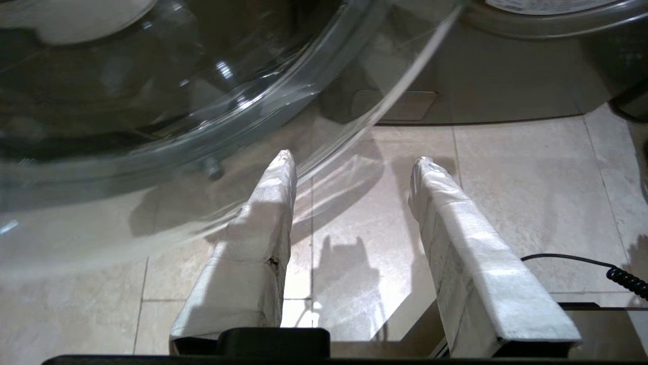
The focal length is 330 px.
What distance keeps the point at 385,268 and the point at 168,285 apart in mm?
430

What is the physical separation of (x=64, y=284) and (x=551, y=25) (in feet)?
3.19

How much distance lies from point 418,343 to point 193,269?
46.0cm

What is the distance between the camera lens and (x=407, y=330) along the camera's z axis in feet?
2.06

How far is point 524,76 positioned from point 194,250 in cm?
71.8

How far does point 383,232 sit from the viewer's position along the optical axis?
2.264ft

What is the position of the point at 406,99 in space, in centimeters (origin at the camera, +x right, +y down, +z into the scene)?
(16.4, -17.0, 65.8)

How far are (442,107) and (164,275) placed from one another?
65.7 cm

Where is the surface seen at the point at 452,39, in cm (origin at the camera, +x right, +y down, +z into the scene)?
(19.9, -22.5, 51.1)

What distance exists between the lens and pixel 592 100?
714 mm

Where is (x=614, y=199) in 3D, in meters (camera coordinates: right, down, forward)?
(0.644, 0.034, 0.724)

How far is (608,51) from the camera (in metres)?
0.56

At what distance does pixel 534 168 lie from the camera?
2.449 feet

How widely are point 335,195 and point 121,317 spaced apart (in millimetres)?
477

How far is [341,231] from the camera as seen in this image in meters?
0.69

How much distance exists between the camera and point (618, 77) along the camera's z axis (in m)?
0.64

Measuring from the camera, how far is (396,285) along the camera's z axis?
656 mm

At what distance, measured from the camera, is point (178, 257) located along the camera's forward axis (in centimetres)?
66.0
